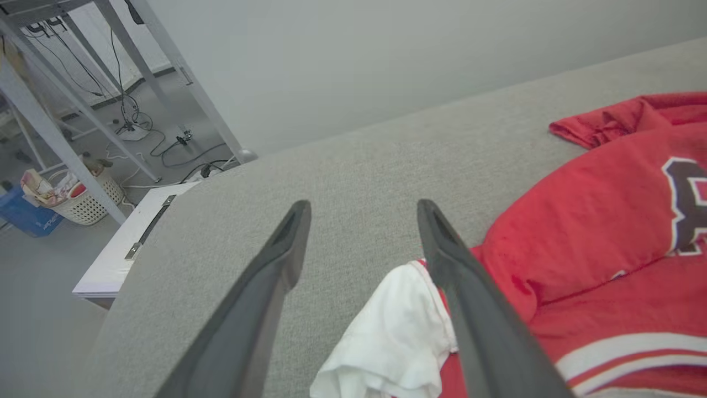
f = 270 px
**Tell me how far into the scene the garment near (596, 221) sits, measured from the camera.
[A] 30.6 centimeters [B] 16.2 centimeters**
B

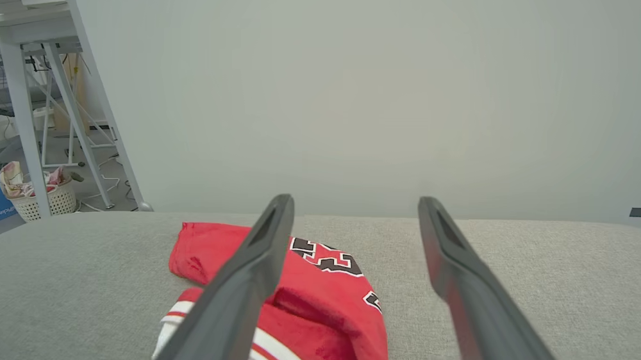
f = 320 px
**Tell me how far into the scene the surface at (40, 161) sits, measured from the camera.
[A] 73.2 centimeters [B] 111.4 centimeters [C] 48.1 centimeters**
B

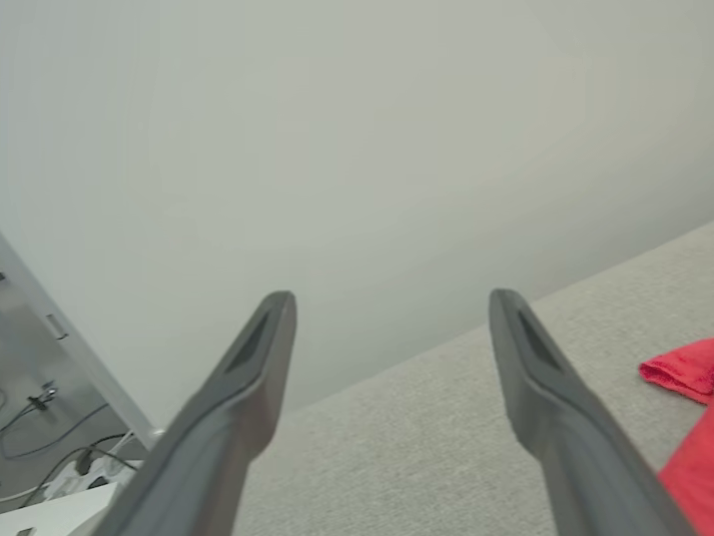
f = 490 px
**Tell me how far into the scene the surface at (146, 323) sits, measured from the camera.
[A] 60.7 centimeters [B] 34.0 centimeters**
A

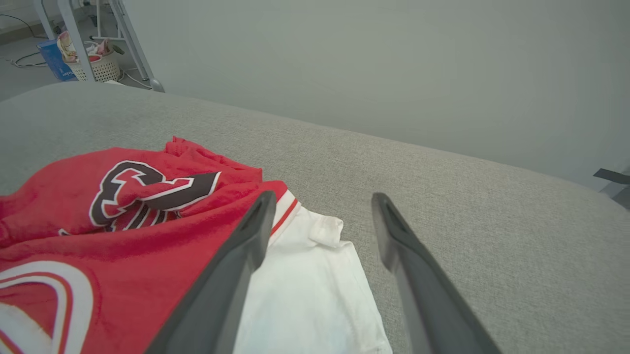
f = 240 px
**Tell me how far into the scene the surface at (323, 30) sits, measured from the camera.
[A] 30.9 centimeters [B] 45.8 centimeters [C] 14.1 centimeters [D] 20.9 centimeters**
B

